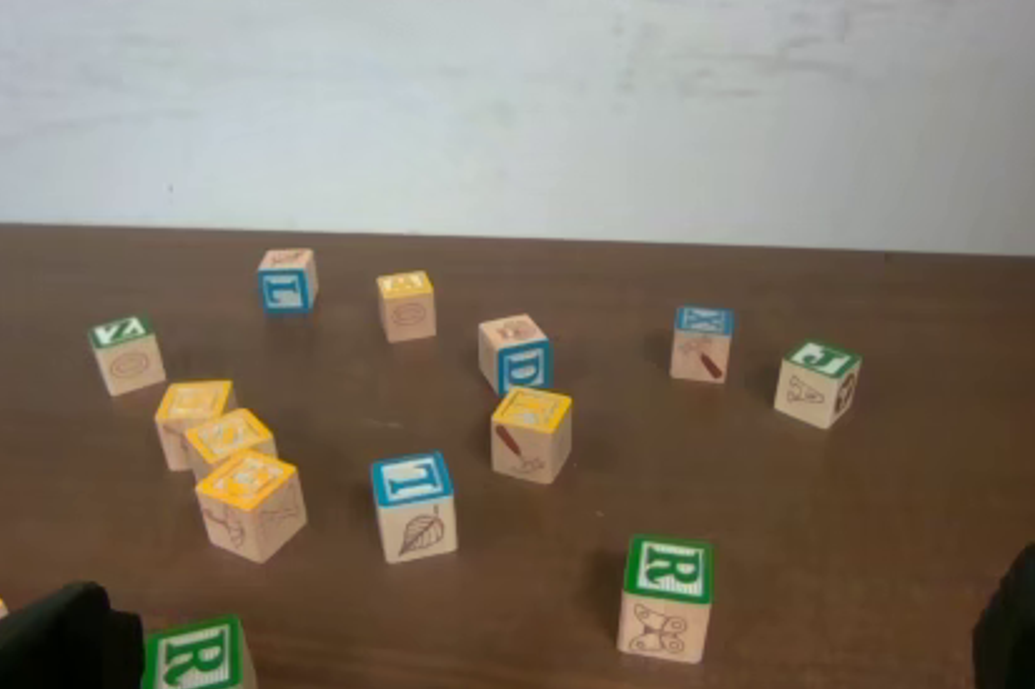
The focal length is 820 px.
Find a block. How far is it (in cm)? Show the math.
Pixel: (665, 612)
Endpoints: (660, 656), (674, 539)
Size in the image = sqrt((674 - 660)^2 + (656 - 539)^2) = 118 px
True size ≈ 4.1 cm
Depth = focal length * true size / size in the image = 820 * 4.1 / 118 = 28.5 cm
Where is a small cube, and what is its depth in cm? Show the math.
Pixel: (815, 389)
Endpoints: (808, 421), (826, 346)
Size in the image = sqrt((826 - 808)^2 + (421 - 346)^2) = 77 px
True size ≈ 4.0 cm
Depth = focal length * true size / size in the image = 820 * 4.0 / 77 = 42.6 cm
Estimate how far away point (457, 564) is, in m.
0.34
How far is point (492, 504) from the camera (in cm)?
36.7
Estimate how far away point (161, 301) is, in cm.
54.2
